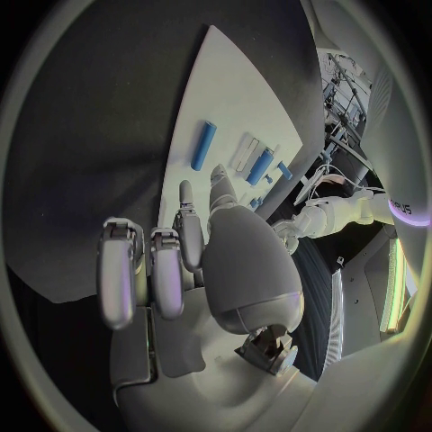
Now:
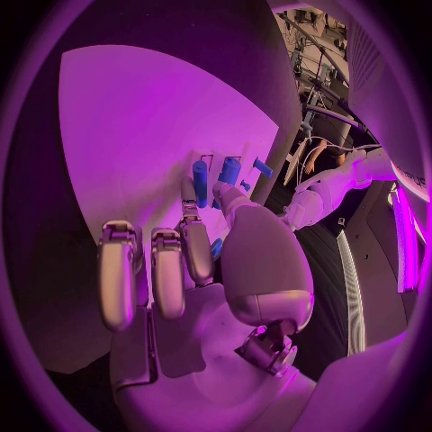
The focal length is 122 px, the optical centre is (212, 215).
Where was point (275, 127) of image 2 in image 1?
[300, 143]
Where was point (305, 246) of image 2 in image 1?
[301, 269]
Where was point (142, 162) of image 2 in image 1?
[222, 122]
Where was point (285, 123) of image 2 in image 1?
[308, 145]
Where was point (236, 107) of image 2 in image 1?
[278, 116]
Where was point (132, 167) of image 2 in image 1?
[216, 121]
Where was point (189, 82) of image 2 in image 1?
[260, 89]
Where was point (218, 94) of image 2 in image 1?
[271, 103]
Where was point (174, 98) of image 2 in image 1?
[250, 94]
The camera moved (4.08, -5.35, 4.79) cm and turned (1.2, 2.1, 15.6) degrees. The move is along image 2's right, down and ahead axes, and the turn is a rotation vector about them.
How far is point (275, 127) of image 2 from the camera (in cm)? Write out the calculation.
Match in image 1: (300, 143)
Lens distortion: too large to triangulate
Depth: about 25.9 cm
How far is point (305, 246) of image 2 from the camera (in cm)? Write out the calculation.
Match in image 1: (301, 269)
Lens distortion: too large to triangulate
Depth: about 135.5 cm
